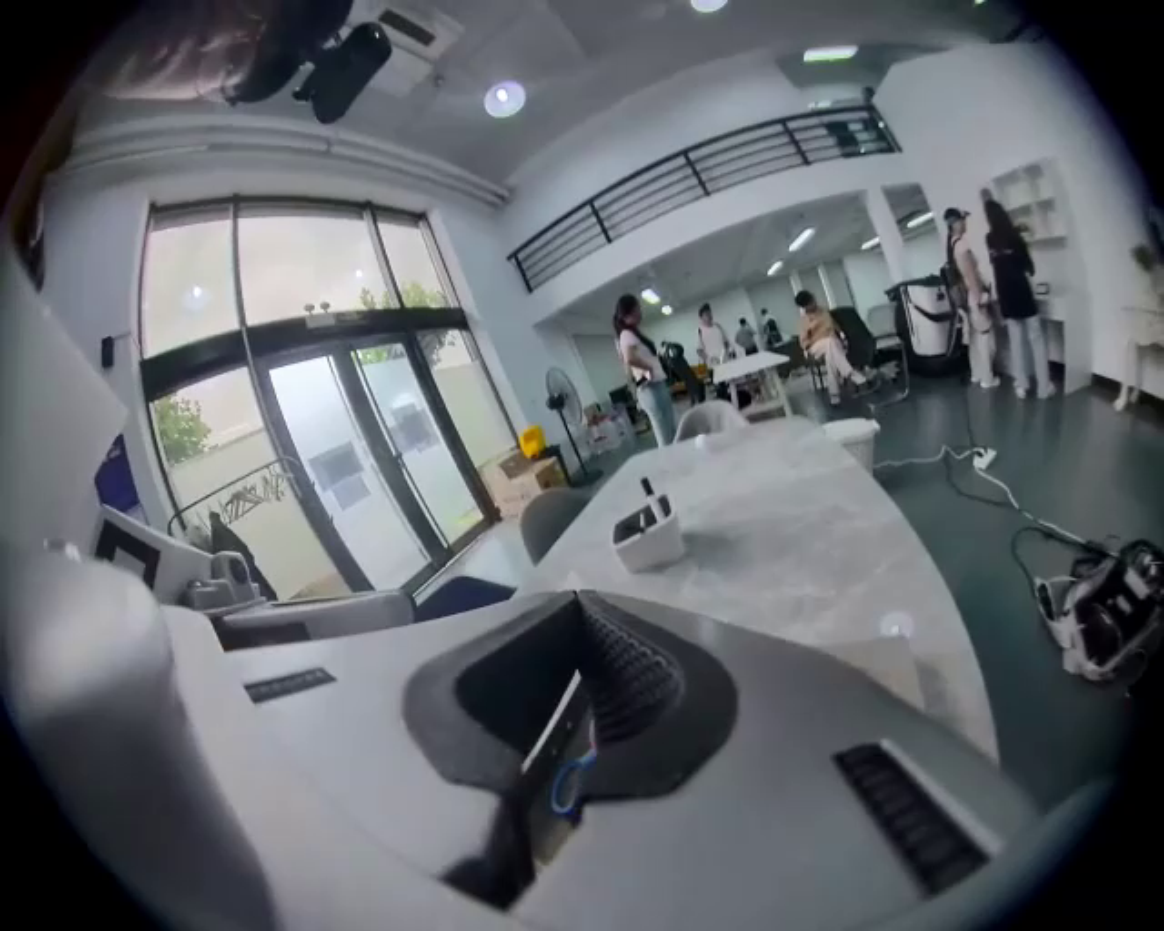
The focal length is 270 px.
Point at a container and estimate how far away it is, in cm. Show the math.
Location: (650, 531)
Opposite edges: (616, 554), (676, 523)
Apparent size = √((676 − 616)² + (554 − 523)²) = 68 px
Real size ≈ 10.8 cm
Distance = focal length × real size ÷ apparent size = 270 × 10.8 ÷ 68 = 42.9 cm
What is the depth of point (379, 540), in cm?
200.2
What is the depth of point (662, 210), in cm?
283.8
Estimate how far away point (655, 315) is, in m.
5.900
